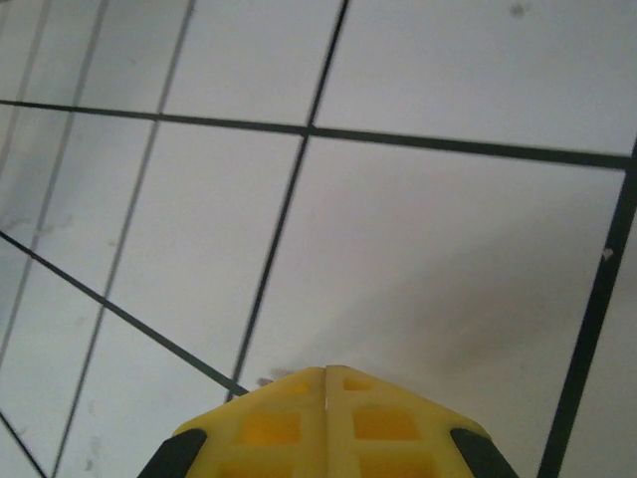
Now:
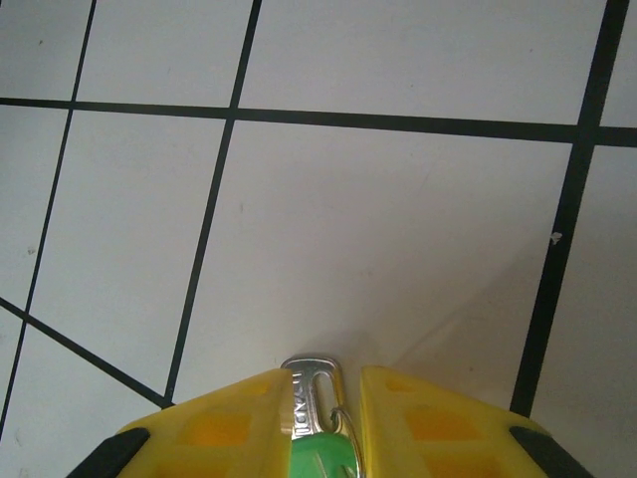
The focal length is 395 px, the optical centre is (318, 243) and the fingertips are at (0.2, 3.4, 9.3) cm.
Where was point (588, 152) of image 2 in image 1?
out of view
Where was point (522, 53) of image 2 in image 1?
[583, 90]
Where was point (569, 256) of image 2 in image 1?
[619, 271]
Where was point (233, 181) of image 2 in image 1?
[306, 192]
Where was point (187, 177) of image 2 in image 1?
[262, 186]
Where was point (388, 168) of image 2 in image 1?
[452, 187]
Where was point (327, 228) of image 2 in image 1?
[393, 237]
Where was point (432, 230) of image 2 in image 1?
[490, 243]
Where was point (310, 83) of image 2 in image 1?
[382, 107]
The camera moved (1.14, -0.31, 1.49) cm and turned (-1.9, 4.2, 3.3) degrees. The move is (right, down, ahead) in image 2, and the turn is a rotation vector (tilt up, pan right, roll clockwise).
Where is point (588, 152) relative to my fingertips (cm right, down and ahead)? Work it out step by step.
Same point in image 1: out of view, so can't triangulate
Estimated depth: about 8.1 cm
Right of the camera = (x - centre x) * depth / focal length = (588 - 318) * 8.1 / 395 = 5.5 cm
Down from the camera = (y - centre y) * depth / focal length = (152 - 243) * 8.1 / 395 = -1.9 cm
From the fingertips = (right, down, depth) - fingertips = (5.5, -1.9, 8.1) - (0.2, 3.4, 9.3) = (5.3, -5.3, -1.2) cm
Between the fingers? no
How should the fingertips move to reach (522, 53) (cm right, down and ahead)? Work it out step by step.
Same point in image 1: (583, 90)
Lens distortion: small
Corrected for the turn = (583, 90) rotated by (1.9, -4.2, -3.3) degrees = (537, 68)
Disparity in x = 537 - 522 = 15 px
Pixels from centre = 537 - 318 = 219 px
Depth = (focal length * move right - pixels from centre * move ahead) / disparity = (395 * 1.14 - 219 * 1.49) / 15 = (450.3 - 326.31) / 15 = 123.99 / 15 = 8.3 cm
Right of the camera = (x - centre x) * depth / focal length = (522 - 318) * 8.3 / 395 = 4.3 cm
Down from the camera = (y - centre y) * depth / focal length = (53 - 243) * 8.3 / 395 = -4.0 cm
From the fingertips = (right, down, depth) - fingertips = (4.3, -4.0, 8.3) - (0.2, 3.4, 9.3) = (4.1, -7.4, -1.0) cm
Between the fingers? no
